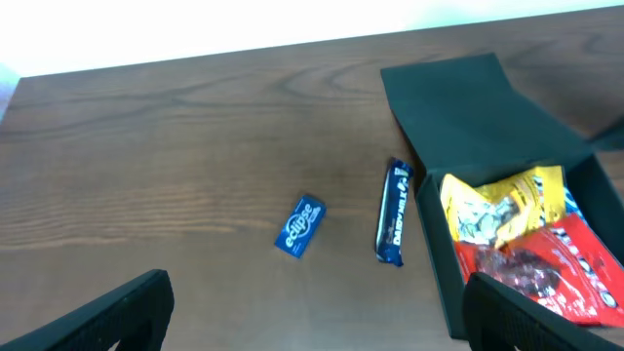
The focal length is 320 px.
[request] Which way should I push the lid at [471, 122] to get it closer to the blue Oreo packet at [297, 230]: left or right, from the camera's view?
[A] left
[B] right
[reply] [A]
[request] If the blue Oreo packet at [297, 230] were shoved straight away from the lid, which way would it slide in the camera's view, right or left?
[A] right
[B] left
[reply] [B]
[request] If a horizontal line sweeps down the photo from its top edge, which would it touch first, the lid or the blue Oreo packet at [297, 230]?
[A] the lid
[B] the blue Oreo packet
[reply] [A]
